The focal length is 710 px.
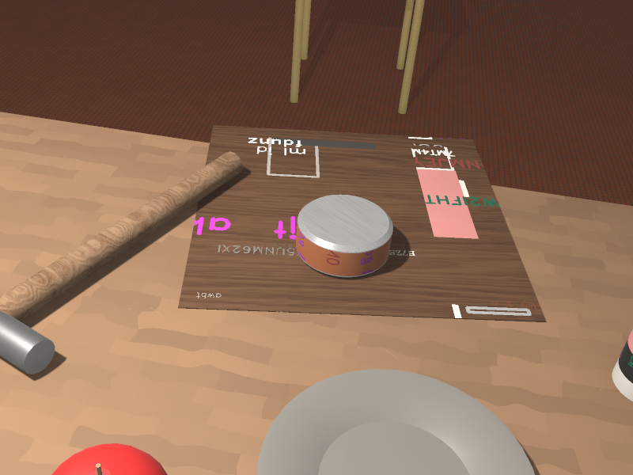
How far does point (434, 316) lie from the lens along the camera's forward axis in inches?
22.94

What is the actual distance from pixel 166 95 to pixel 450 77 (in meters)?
1.085

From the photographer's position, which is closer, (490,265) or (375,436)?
(375,436)

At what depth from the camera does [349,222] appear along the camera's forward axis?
24.35 inches

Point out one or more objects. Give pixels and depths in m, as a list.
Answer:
- can (343,235): 0.603 m

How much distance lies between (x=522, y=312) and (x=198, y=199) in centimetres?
31.3

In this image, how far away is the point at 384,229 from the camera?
2.015ft

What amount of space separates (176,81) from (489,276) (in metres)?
2.094

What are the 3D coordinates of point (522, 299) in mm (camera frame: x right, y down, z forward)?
(177, 53, 608)

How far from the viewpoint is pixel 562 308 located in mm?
604

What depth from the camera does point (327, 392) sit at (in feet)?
1.621

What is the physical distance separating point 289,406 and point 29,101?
2.143m

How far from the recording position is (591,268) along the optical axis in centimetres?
65.1

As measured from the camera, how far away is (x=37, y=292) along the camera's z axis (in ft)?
1.767

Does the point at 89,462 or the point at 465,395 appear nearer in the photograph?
the point at 89,462

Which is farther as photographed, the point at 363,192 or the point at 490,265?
the point at 363,192

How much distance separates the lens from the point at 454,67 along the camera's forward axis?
281.9 cm

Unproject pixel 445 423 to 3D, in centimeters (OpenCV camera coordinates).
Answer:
(8.9, 12.8, 48.5)
